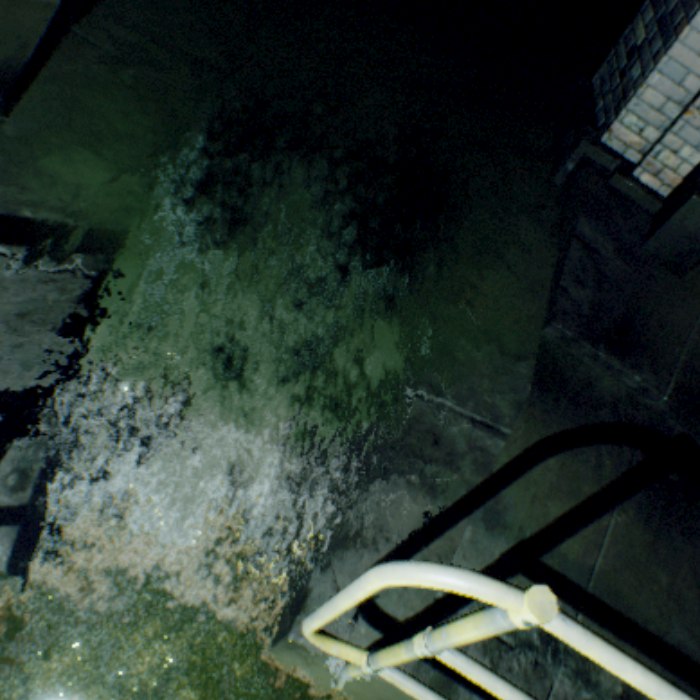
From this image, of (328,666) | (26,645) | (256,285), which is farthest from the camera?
(26,645)

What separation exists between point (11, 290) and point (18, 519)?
95 cm

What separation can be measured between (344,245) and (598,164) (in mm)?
1885

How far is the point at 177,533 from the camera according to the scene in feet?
8.43

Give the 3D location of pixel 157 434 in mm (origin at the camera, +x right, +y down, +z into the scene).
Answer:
(-841, 378, 2678)

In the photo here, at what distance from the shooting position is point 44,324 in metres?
2.48

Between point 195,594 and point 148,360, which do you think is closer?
point 148,360

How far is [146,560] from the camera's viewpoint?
2.55m

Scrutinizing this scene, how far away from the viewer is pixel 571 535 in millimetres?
2540

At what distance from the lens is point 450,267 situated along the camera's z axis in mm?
3371

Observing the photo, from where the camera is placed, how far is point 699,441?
3073 mm

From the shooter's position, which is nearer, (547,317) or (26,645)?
(547,317)

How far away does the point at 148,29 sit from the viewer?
365 cm

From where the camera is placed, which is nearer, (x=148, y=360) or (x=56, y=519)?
(x=56, y=519)

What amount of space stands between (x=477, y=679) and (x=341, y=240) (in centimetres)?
250

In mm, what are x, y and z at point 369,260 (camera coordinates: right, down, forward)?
(132, -527, 3388)

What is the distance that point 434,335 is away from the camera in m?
3.05

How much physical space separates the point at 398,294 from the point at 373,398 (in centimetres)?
69

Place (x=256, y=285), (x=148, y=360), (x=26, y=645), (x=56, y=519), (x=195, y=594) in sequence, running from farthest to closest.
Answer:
(x=26, y=645) > (x=195, y=594) > (x=256, y=285) > (x=148, y=360) > (x=56, y=519)

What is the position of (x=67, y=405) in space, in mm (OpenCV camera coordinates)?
(-1089, 219, 2394)

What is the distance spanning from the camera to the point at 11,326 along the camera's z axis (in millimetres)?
2428

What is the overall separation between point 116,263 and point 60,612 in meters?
3.16

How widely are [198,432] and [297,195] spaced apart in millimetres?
1564
